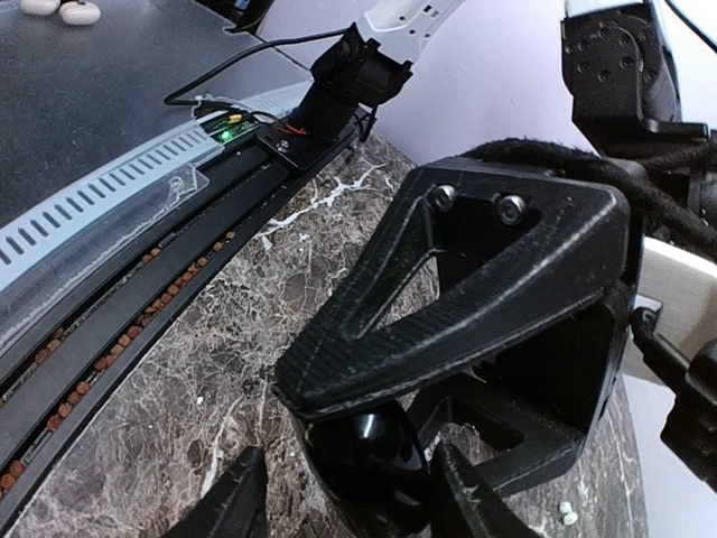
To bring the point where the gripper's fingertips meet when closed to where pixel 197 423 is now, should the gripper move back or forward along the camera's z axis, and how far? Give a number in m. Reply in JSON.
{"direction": "forward", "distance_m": 0.098}

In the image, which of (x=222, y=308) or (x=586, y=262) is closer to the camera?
(x=586, y=262)

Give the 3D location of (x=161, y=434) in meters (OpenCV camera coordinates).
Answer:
(-0.099, 0.087, 0.176)

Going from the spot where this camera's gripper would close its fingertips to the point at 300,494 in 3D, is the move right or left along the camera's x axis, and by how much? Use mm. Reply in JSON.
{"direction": "left", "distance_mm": 28}

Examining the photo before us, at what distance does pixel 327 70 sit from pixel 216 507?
0.398m

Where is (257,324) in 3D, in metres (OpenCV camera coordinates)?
(-0.062, 0.037, 0.257)

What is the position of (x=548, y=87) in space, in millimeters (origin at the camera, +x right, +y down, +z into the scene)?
(318, -289, 505)

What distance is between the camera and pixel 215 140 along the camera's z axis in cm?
34.6

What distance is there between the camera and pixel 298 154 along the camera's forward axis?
1.312ft

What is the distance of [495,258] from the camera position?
0.241 ft

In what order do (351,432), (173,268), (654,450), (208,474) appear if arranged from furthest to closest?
1. (654,450)
2. (173,268)
3. (208,474)
4. (351,432)

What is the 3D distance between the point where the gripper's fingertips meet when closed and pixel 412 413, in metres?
0.039

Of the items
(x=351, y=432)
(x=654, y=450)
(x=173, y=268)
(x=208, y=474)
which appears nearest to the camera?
(x=351, y=432)

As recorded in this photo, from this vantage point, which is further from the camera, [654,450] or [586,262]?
[654,450]

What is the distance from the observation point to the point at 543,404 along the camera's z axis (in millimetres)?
113

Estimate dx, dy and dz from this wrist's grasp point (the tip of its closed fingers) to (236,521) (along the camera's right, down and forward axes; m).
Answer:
(-0.024, 0.001, -0.026)

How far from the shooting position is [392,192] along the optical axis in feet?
1.619

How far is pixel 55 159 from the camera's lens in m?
0.224

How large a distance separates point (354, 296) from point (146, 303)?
0.613ft

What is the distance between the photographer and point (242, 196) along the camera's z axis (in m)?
0.325

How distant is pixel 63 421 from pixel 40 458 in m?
0.024

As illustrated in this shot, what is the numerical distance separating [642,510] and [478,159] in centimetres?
65.1

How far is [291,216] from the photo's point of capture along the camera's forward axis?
34.6 cm

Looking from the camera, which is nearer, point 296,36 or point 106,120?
point 106,120

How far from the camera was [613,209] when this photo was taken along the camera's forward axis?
0.066 meters

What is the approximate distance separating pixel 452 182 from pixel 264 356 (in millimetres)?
186

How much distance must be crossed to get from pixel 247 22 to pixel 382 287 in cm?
66.9
